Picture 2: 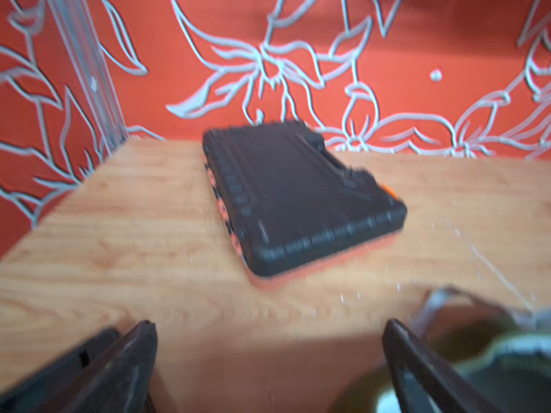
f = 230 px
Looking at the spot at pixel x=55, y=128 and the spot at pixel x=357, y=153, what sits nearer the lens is the spot at pixel x=55, y=128.
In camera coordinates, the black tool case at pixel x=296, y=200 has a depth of 25.3 cm.
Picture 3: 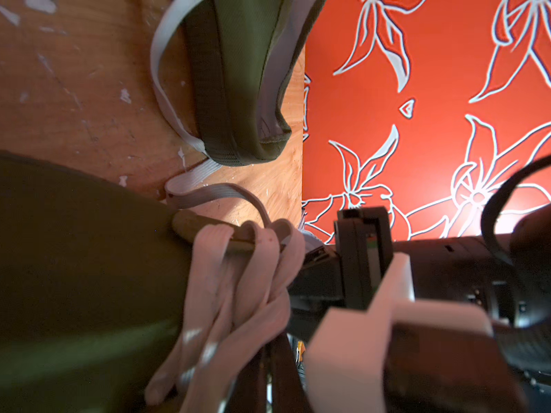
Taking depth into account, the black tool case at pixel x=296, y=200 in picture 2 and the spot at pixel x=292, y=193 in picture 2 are 1.2 cm apart.
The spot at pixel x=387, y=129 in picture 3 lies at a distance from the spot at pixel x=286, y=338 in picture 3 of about 64.9 cm.
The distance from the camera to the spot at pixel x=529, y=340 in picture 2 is 14.1 cm.
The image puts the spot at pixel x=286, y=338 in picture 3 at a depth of 8.2 cm.
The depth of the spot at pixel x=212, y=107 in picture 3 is 15.8 cm.
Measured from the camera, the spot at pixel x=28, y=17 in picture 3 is 8.0 cm away.
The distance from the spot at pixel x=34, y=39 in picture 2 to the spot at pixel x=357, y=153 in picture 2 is 53.7 cm.
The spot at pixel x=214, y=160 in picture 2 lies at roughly 30.8 cm from the camera.
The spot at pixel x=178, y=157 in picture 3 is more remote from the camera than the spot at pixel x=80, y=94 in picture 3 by 6.3 cm.
